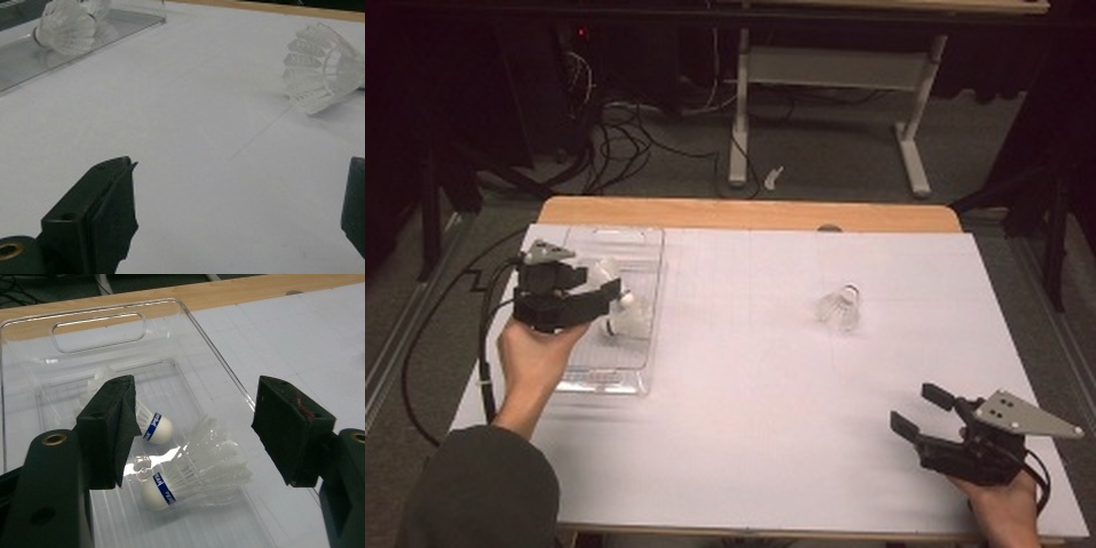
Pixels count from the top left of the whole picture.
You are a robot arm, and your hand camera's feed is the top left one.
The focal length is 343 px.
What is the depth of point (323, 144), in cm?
22.6
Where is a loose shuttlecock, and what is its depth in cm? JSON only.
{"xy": [331, 66], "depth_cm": 25.2}
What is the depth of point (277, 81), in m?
0.30
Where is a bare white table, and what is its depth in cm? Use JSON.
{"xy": [210, 219], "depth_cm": 18.6}
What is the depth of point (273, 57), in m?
0.34
